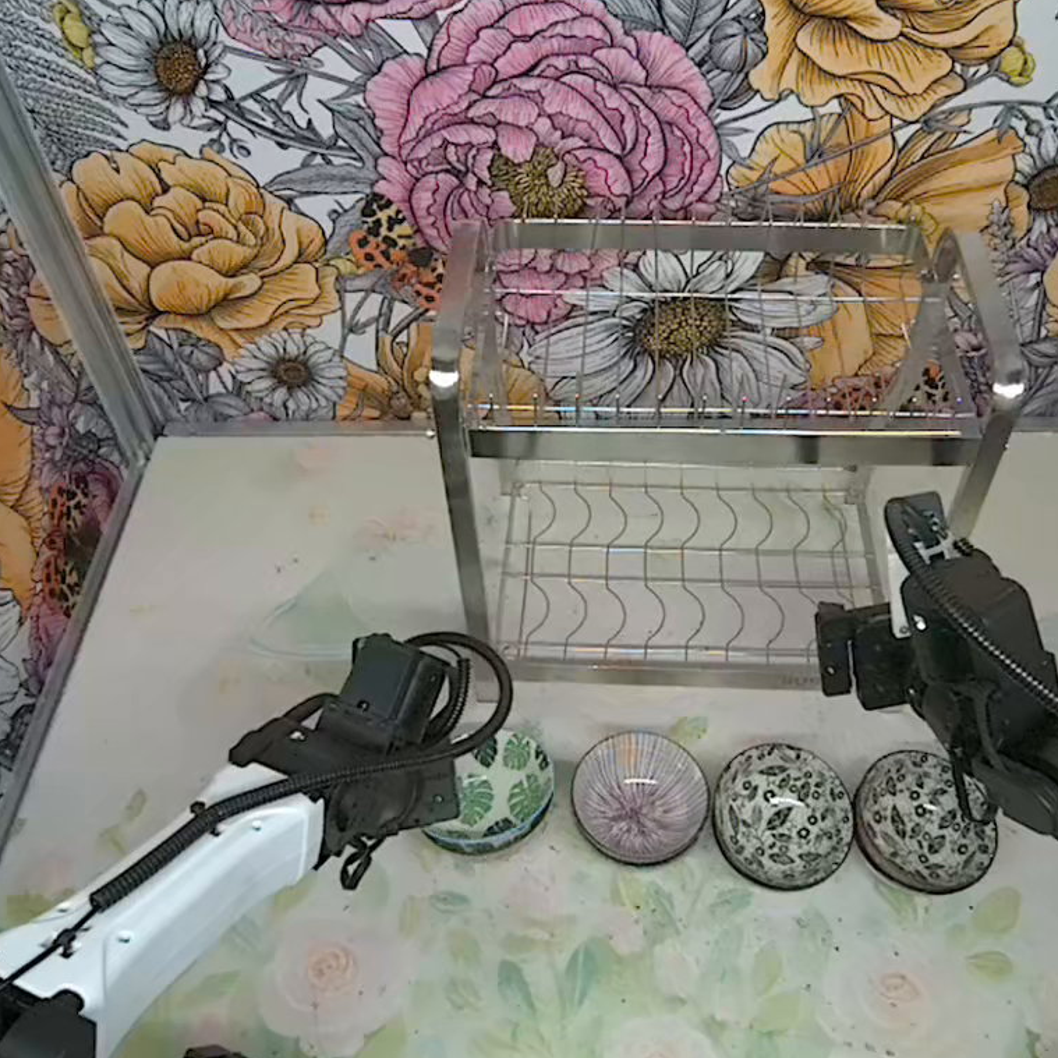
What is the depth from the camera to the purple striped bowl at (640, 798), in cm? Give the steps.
Opposite edges: (589, 748), (690, 848)
True size ≈ 11.7 cm
Apparent size = √((690 − 589)² + (848 − 748)²) = 142 px
Focal length ≈ 1060 px
Distance from the camera = focal length × true size ÷ apparent size = 1060 × 11.7 ÷ 142 = 87.3 cm
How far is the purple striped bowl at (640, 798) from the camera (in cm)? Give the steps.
Opposite edges: (591, 846), (688, 750)
True size ≈ 11.3 cm
Apparent size = √((688 − 591)² + (846 − 750)²) = 136 px
Distance from the camera = focal length × true size ÷ apparent size = 1060 × 11.3 ÷ 136 = 88.1 cm
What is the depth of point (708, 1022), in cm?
82.6
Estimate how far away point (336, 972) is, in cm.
84.5
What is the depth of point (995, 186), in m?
1.040
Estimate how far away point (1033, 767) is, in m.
0.566
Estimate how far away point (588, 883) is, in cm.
89.4
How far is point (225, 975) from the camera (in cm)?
83.5
